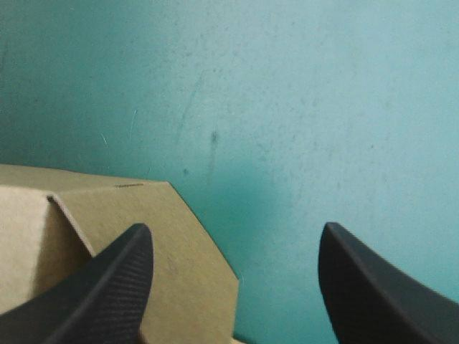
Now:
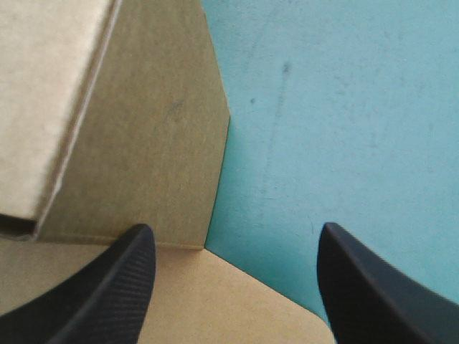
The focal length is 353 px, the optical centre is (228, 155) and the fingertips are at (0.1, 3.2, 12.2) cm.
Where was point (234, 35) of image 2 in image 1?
[164, 107]
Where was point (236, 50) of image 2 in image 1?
[167, 121]
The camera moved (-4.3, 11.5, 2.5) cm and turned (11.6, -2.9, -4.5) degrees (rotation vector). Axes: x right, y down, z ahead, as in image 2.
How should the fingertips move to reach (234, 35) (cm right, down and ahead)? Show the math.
Same point in image 1: (164, 107)
Lens distortion: small
Corrected for the turn = (164, 107) rotated by (-11.6, 2.9, 4.5) degrees = (184, 175)
Shift in y = 175 - 35 = 140 px
Pixels from centre = 175 - 155 = 20 px
Depth = (focal length · move down - pixels from centre · move ahead) / shift = (353 · 11.5 - 20 · 2.5) / 140 = (4059.5 - 50) / 140 = 4009.5 / 140 = 28.6 cm
Right of the camera = (x - centre x) · depth / focal length = (234 - 228) · 28.6 / 353 = 0.5 cm
Down from the camera = (y - centre y) · depth / focal length = (35 - 155) · 28.6 / 353 = -9.7 cm
From the fingertips = (right, down, depth) - fingertips = (0.5, -9.7, 28.6) - (0.1, 3.2, 12.2) = (0.4, -12.9, 16.4) cm
Is that point where the fingertips would close? no
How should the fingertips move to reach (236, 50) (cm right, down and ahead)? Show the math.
Same point in image 1: (167, 121)
Lens distortion: small
Corrected for the turn = (167, 121) rotated by (-11.6, 2.9, 4.5) degrees = (185, 189)
Shift in y = 189 - 50 = 139 px
Pixels from centre = 189 - 155 = 34 px
Depth = (focal length · move down - pixels from centre · move ahead) / shift = (353 · 11.5 - 34 · 2.5) / 139 = (4059.5 - 85) / 139 = 3974.5 / 139 = 28.6 cm
Right of the camera = (x - centre x) · depth / focal length = (236 - 228) · 28.6 / 353 = 0.6 cm
Down from the camera = (y - centre y) · depth / focal length = (50 - 155) · 28.6 / 353 = -8.5 cm
From the fingertips = (right, down, depth) - fingertips = (0.6, -8.5, 28.6) - (0.1, 3.2, 12.2) = (0.5, -11.7, 16.4) cm
Is that point where the fingertips would close? no
